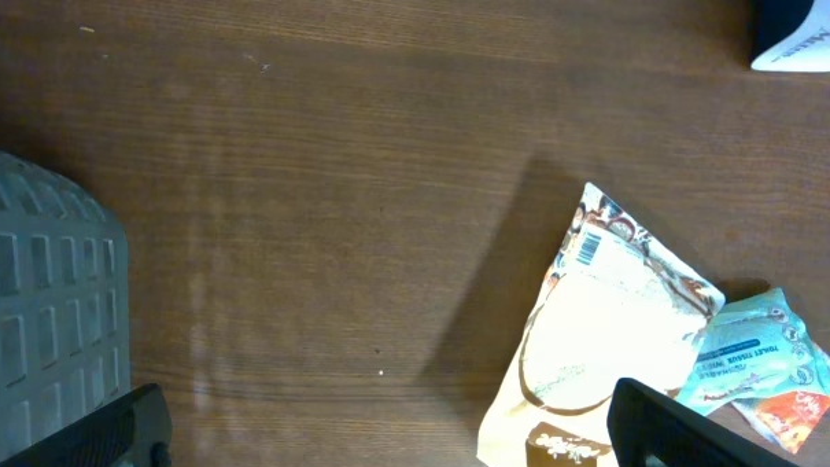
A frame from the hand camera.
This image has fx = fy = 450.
<question>Determine the axial distance between the fingertips and the snack bag @ [627, 306]. Report lengths in millimetres. Number only.</question>
<answer>195</answer>
<question>Euclidean distance, fingertips → the grey crate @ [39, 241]? Report lengths in millimetres. Number only.</question>
<answer>211</answer>
<question>Find the left/right offset of the snack bag @ [627, 306] relative to the tips of the gripper. Report lengths in millimetres.</question>
<answer>right by 167</answer>
